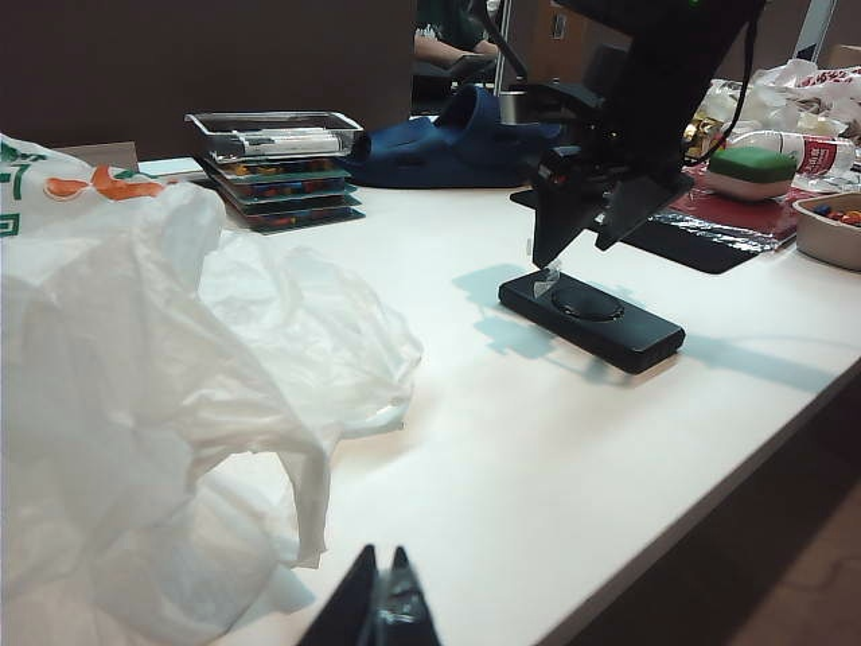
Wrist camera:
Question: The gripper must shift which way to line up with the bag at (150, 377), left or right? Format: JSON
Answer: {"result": "left"}

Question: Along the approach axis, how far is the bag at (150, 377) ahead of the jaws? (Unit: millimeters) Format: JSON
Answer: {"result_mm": 102}

